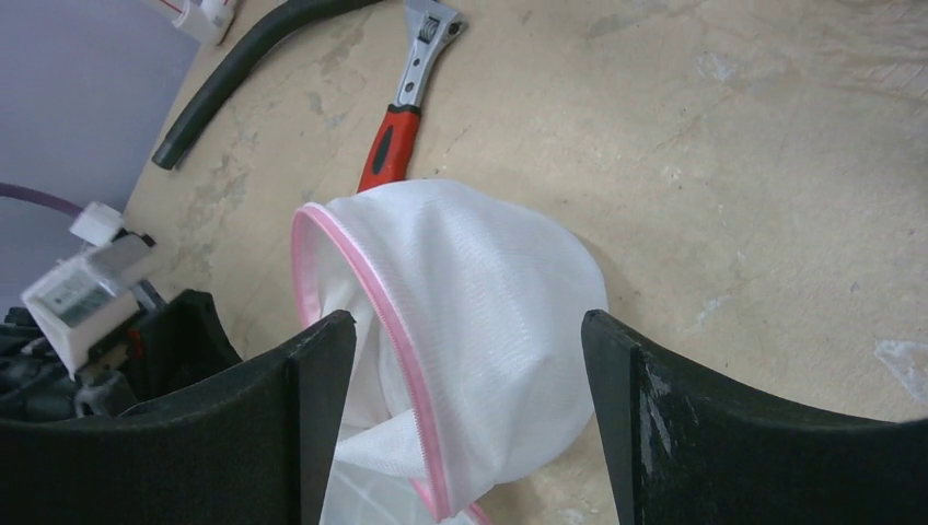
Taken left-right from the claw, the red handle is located 5.9 cm to the left.
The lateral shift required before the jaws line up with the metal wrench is 2.7 cm to the left.
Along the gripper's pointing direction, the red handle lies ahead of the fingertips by 21.0 cm.
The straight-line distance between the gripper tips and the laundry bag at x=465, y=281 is 4.7 cm.
